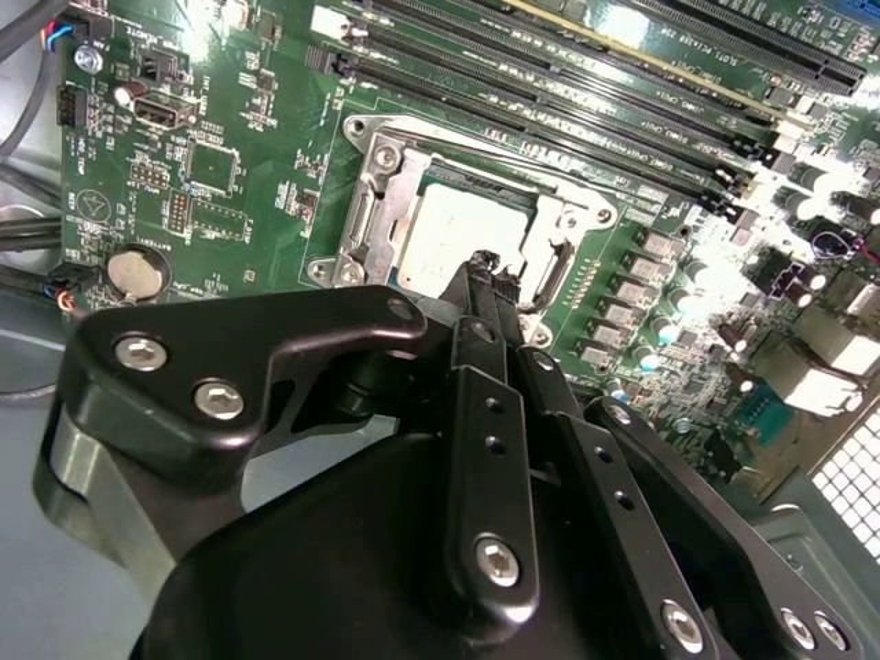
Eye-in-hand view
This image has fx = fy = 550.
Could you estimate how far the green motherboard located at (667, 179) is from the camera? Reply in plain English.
That's 19.2 centimetres.
